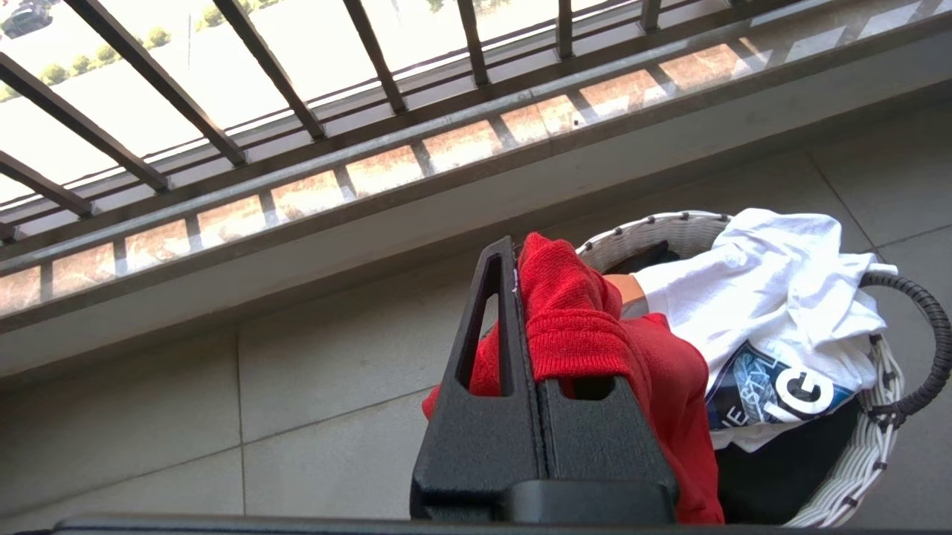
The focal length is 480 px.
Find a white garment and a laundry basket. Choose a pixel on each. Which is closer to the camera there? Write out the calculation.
White garment: at (761, 299), depth ~ 50.3 cm
Laundry basket: at (689, 229), depth ~ 58.3 cm
Depths: 50.3 < 58.3
Closer to the camera: white garment
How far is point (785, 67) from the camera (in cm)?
71.7
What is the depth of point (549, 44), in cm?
72.5
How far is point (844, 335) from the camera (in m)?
0.454
